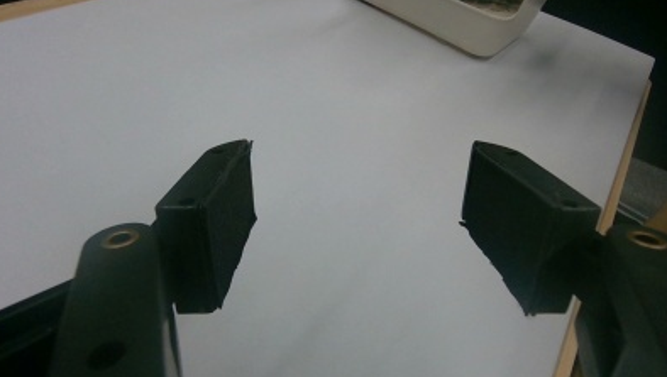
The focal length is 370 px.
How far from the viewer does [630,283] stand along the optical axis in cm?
6.0

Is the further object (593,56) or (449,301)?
(593,56)

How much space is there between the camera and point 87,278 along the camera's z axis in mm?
61

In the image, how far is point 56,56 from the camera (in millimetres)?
312

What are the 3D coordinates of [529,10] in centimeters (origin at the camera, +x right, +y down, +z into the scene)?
(21.4, -19.5, 39.5)

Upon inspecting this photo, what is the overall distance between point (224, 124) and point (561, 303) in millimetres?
255

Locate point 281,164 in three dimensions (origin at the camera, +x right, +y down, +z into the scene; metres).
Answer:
(-0.037, -0.017, 0.265)

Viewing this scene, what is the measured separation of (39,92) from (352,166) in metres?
0.25

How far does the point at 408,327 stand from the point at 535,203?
14.1 cm

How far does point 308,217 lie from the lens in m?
0.24

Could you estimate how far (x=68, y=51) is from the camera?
1.045 feet

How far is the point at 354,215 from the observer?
0.24 m

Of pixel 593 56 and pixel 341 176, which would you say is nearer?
pixel 341 176

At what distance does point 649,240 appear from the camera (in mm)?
71

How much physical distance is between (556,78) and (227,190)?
442 mm

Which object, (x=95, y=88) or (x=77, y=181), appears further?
(x=95, y=88)

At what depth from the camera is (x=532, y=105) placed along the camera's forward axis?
0.36 metres

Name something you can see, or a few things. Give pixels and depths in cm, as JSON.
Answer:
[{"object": "tray", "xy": [451, 21], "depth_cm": 39.7}]
